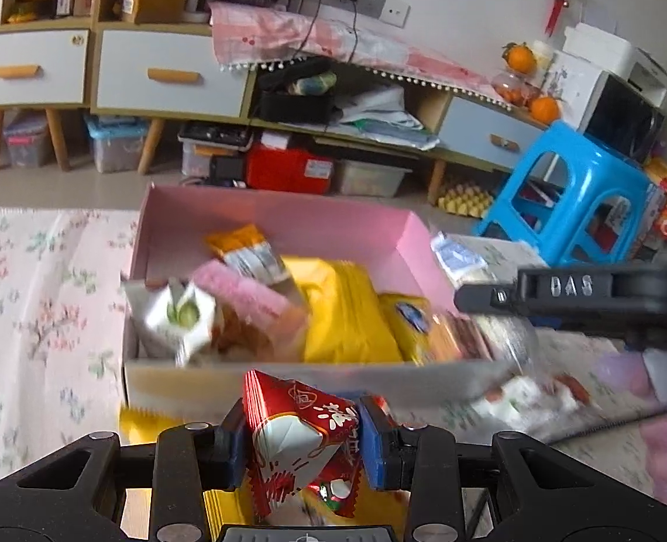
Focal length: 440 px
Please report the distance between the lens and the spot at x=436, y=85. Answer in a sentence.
The estimated depth of the spot at x=436, y=85 from the camera is 109.8 centimetres.
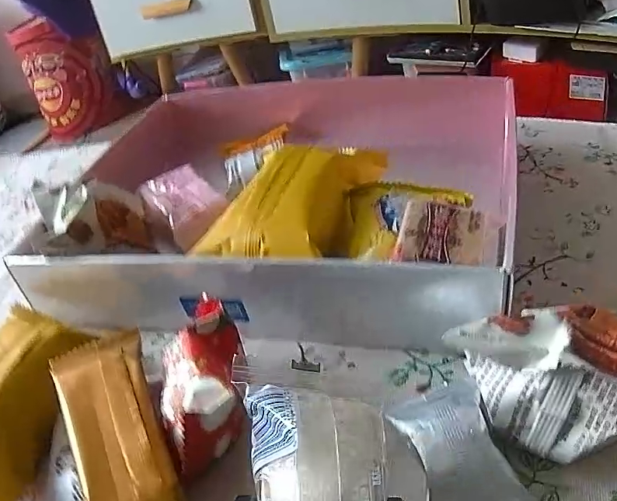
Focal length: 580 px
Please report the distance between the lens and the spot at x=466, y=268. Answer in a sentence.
The estimated depth of the spot at x=466, y=268 from the camera is 20.6 centimetres.
